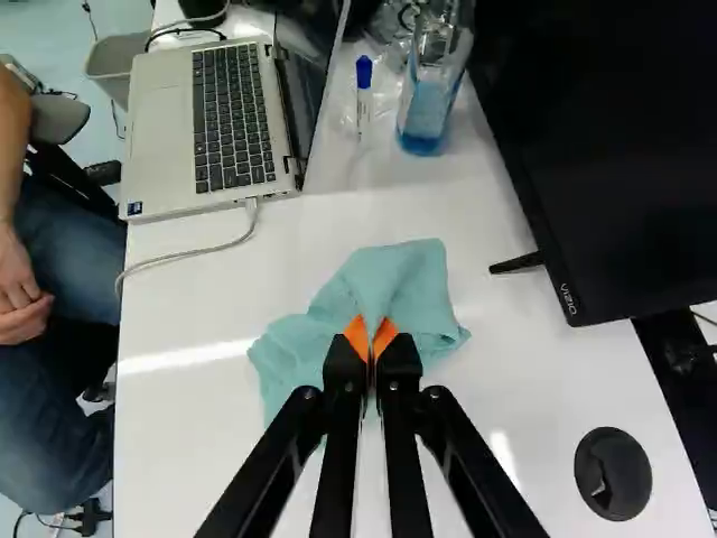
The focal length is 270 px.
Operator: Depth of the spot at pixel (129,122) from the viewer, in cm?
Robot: 37.1 centimetres.
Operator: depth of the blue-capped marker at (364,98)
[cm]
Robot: 31.7 centimetres.
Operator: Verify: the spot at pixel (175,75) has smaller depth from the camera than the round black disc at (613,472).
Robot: No.
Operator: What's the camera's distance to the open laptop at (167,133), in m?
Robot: 0.369 metres.
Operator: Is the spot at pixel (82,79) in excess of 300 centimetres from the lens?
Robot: No.
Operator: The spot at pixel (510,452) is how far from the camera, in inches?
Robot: 10.9 inches.
